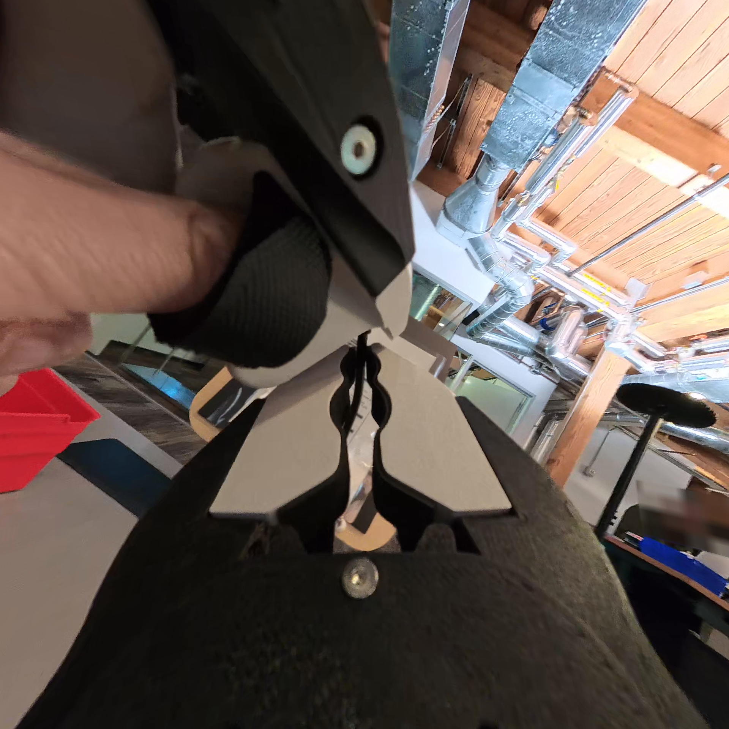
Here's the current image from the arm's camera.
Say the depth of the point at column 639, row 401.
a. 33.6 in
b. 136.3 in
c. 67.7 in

c. 67.7 in

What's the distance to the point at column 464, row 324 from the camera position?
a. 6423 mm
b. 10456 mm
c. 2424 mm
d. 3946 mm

d. 3946 mm

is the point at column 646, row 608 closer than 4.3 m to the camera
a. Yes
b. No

a. Yes

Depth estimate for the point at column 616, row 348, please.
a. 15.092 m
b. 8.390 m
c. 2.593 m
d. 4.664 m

c. 2.593 m

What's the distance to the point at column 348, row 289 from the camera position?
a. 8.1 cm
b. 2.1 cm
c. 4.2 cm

a. 8.1 cm

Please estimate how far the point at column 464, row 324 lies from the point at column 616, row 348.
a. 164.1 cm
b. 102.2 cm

a. 164.1 cm

